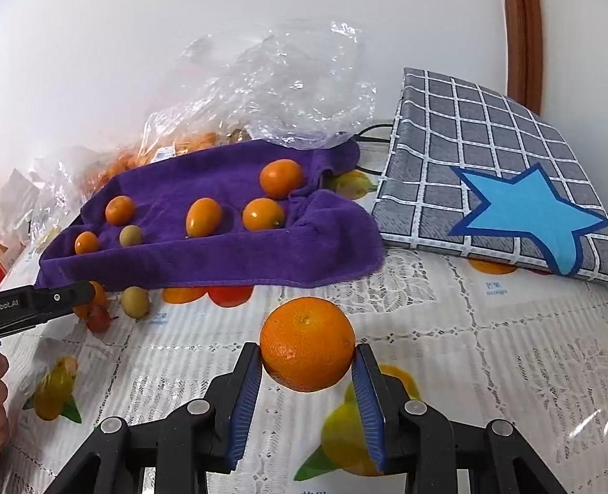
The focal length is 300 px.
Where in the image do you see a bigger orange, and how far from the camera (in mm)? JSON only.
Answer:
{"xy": [307, 343], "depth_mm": 103}

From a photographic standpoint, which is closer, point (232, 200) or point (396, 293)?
point (396, 293)

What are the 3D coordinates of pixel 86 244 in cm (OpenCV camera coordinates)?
(-24.7, -0.9, 27.0)

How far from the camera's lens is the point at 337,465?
4.26 inches

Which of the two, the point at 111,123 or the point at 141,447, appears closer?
the point at 141,447

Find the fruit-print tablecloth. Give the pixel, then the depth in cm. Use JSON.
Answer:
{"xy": [445, 381], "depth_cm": 13.4}

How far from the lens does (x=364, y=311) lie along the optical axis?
180 mm

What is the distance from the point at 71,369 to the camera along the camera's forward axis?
170mm

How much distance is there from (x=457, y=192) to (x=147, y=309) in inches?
10.89

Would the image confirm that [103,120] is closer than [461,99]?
No

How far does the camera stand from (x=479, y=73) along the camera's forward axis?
41.5 centimetres

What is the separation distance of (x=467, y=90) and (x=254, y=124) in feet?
0.995

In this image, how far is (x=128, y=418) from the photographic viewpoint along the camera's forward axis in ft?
0.452

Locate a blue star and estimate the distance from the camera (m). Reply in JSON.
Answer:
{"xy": [493, 180], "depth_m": 0.238}

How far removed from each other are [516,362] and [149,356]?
0.780 ft

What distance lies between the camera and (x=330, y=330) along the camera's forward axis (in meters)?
0.107

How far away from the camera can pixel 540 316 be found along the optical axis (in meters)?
0.147

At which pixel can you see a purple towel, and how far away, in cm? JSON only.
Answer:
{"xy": [215, 266], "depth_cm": 21.2}

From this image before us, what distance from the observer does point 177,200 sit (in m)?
0.340

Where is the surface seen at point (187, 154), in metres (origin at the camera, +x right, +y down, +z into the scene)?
(-0.163, -0.133, 0.379)

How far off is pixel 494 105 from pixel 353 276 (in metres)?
0.320
